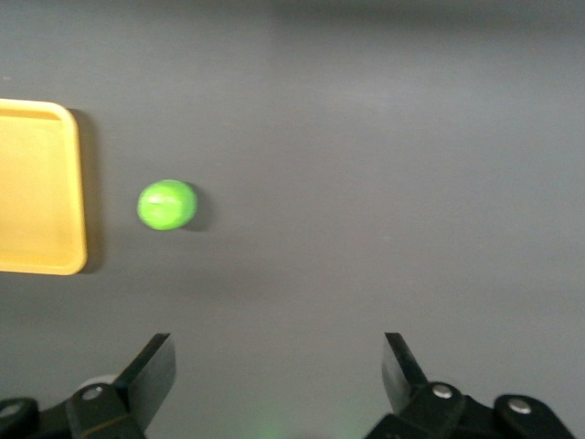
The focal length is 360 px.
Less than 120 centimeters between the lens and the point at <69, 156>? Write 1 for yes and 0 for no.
1
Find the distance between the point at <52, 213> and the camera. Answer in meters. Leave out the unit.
0.570
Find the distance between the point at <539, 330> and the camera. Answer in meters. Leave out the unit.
0.607
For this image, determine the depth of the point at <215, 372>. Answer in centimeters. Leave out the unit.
63.6
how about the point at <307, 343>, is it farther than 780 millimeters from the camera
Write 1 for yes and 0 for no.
0
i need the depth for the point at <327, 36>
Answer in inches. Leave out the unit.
19.9
